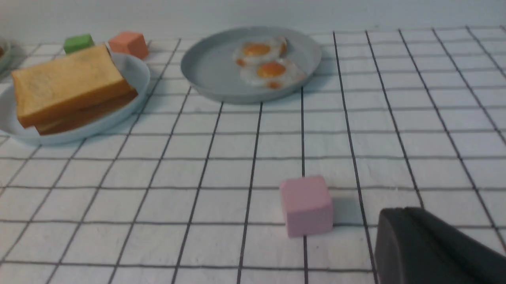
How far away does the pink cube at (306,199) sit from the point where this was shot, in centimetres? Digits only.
26.5

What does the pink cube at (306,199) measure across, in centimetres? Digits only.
3.6

